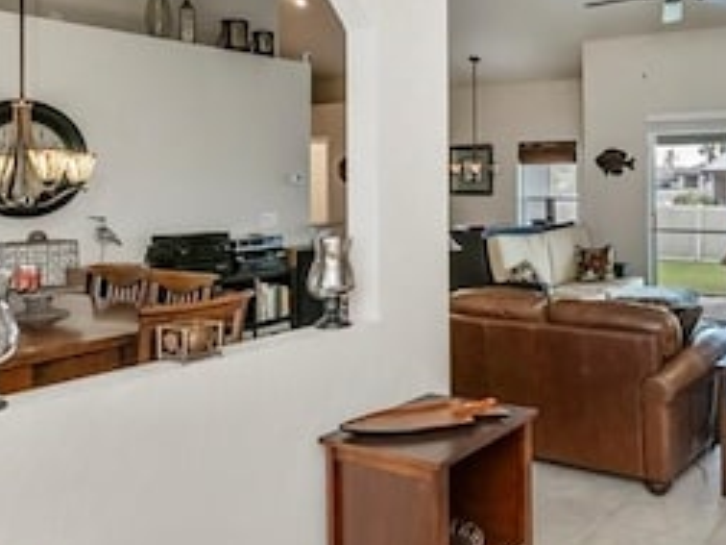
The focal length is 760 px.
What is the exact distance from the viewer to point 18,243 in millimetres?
5244

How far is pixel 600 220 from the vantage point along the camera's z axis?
772cm

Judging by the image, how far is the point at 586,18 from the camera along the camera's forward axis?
272 inches

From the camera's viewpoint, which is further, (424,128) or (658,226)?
(658,226)

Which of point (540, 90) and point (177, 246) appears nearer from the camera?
point (177, 246)

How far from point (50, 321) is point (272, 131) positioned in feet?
10.7

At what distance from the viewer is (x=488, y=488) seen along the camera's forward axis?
7.81 feet

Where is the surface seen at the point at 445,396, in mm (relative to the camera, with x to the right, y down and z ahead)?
(285, 397, 2538)

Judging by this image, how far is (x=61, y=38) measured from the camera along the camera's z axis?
209 inches

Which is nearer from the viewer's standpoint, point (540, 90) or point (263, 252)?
point (263, 252)

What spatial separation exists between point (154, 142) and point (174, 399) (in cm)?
409

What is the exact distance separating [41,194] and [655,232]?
524 cm

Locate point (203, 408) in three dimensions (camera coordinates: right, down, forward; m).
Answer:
(-0.35, 0.31, 2.04)

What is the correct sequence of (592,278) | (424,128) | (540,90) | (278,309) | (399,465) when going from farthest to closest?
(540,90) → (592,278) → (278,309) → (424,128) → (399,465)

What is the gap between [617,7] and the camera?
6.51 meters

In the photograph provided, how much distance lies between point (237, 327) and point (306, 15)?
506cm

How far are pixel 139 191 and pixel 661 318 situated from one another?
376 centimetres

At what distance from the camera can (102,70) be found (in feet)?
18.0

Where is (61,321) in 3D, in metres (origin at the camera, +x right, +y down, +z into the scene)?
(-1.13, 0.17, 3.53)

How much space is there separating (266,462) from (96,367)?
118cm

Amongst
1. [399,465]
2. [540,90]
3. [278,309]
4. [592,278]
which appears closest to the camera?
[399,465]

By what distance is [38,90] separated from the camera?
5.24 m

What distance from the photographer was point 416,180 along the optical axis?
2496 millimetres
